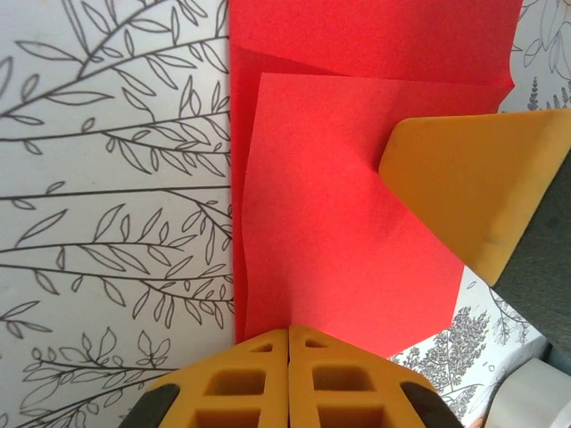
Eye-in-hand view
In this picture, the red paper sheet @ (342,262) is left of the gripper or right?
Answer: right
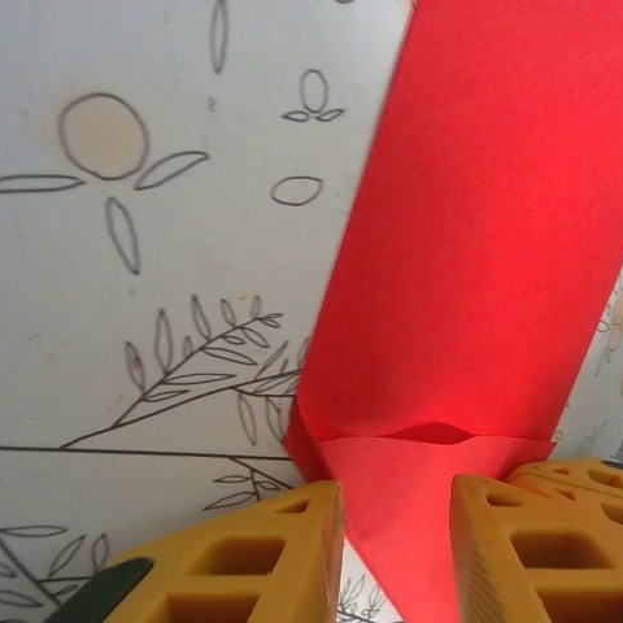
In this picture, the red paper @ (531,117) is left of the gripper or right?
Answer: right
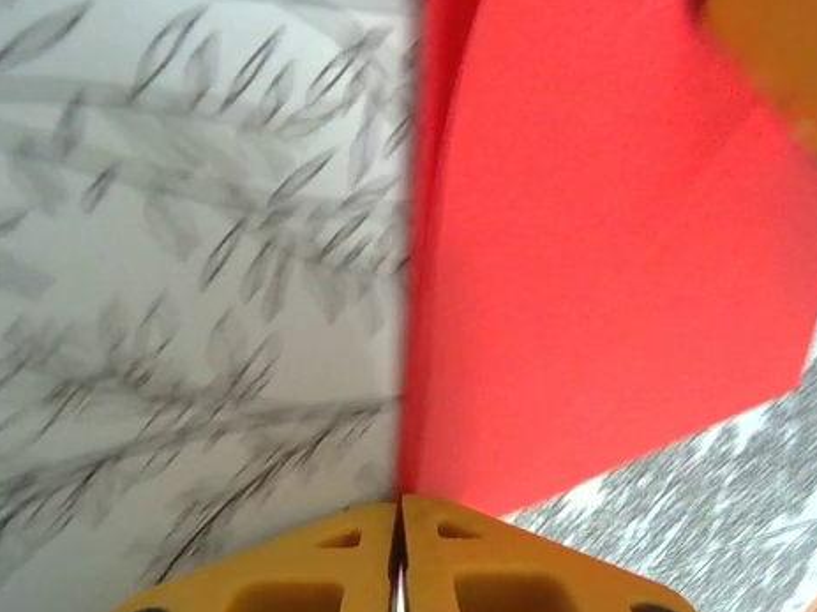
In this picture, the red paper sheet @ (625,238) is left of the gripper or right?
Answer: right
